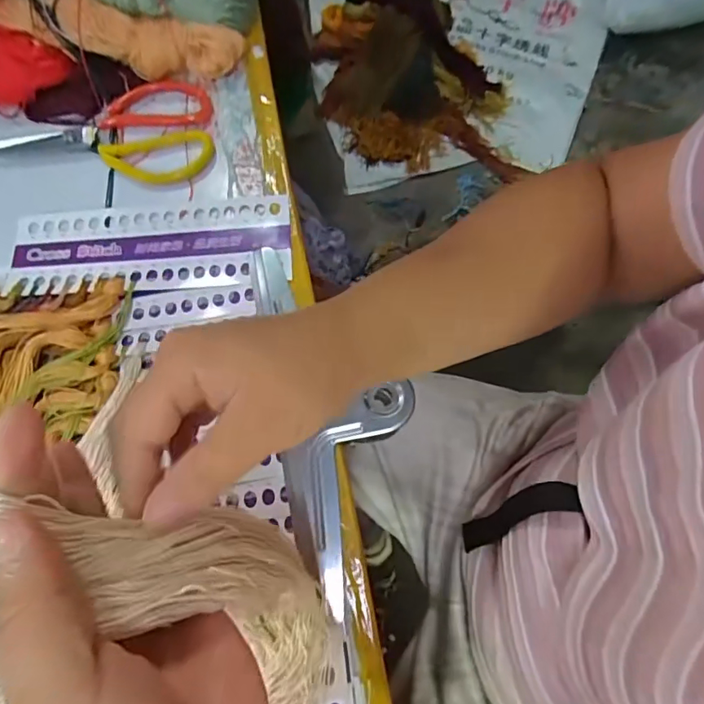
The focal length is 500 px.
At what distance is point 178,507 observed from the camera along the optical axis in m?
0.19

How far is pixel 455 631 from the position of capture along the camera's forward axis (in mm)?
412

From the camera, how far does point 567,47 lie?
4.188 feet

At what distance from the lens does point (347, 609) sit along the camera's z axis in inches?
13.79

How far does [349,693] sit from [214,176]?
0.42 m

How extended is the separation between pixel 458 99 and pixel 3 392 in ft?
3.79

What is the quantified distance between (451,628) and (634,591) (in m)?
0.21

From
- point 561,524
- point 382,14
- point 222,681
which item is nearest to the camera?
point 222,681

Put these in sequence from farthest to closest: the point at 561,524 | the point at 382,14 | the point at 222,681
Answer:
the point at 382,14 > the point at 561,524 > the point at 222,681

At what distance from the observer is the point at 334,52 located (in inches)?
49.94

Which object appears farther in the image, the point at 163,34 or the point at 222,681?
the point at 163,34

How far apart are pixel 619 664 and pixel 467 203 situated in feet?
3.46

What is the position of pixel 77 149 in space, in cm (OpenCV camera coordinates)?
(-25.4, -18.7, 45.6)

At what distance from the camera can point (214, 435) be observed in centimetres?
19.2

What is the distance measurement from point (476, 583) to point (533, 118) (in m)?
1.13

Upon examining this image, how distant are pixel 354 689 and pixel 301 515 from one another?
11.7 cm

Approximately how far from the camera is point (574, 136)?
1.21 meters

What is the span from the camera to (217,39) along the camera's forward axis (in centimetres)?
46.9

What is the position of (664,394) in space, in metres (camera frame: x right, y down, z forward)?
(0.165, 0.023, 0.267)

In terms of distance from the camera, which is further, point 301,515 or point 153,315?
point 153,315

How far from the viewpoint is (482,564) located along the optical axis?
1.319ft

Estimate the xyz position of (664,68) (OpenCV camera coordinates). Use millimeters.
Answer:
(734, -666, 1205)

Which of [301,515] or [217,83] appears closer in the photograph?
[301,515]
